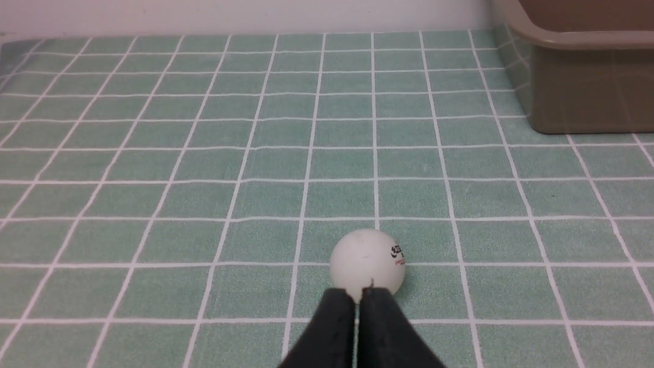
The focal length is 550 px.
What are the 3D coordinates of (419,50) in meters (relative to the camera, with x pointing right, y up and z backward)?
(0.084, 0.122, -0.502)

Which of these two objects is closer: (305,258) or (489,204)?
(305,258)

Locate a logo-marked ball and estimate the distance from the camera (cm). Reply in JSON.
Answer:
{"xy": [368, 265], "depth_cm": 26.6}

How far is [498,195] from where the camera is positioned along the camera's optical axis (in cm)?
34.1

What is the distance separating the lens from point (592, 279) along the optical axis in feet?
0.94

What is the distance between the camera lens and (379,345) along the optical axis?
88 millimetres

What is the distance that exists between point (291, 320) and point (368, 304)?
18.1 cm

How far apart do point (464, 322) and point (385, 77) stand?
0.832 feet

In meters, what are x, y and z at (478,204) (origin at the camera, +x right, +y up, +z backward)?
(0.093, -0.013, -0.336)

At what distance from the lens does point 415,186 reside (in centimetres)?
35.3

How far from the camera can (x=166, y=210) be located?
1.135 feet

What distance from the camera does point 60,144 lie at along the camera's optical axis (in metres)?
0.41

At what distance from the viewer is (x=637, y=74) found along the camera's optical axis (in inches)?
13.29

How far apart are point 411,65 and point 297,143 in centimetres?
14.6

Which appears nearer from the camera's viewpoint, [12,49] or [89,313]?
[89,313]

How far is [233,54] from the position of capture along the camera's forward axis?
512 mm

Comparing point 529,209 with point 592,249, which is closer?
point 592,249

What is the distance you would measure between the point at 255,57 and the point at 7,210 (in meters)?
0.24
